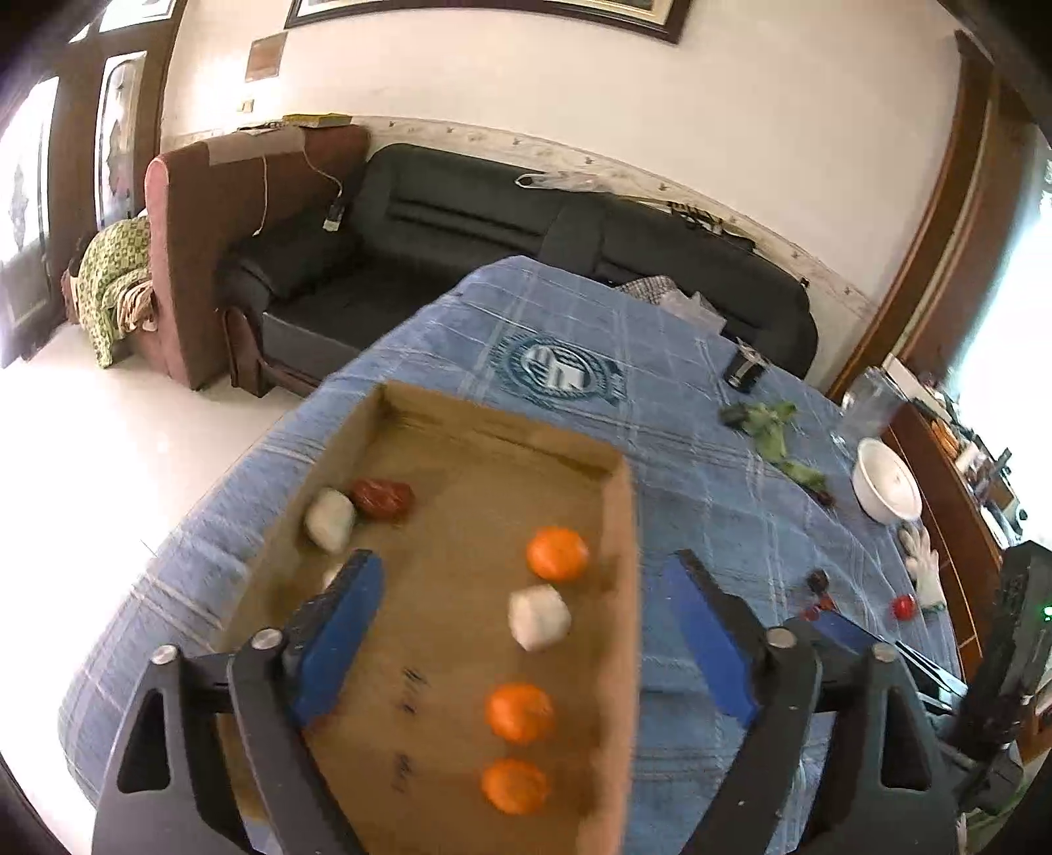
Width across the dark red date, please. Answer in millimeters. 27 millimetres.
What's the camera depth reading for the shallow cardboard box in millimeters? 310 millimetres.
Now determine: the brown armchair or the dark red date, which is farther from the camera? The brown armchair.
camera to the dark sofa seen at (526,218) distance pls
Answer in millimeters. 1203 millimetres.
